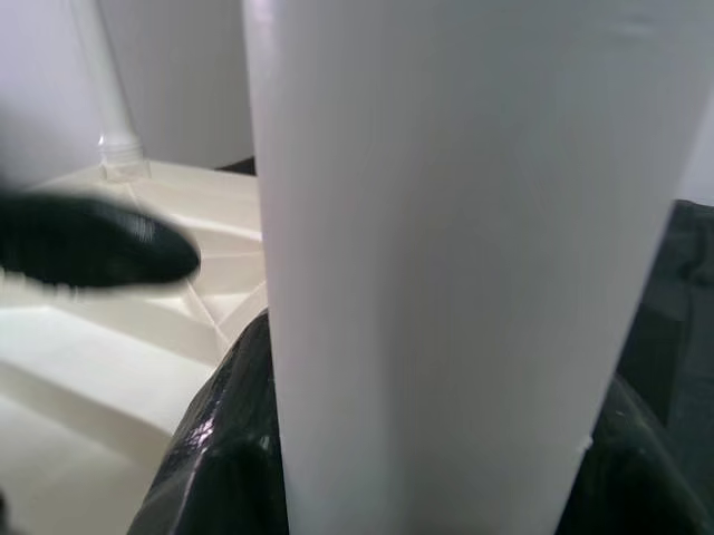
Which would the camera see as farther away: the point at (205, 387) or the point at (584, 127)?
point at (205, 387)
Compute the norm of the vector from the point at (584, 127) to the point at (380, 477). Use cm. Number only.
4.6
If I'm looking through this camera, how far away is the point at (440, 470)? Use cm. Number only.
5.4
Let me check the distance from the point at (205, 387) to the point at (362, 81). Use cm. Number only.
4.7
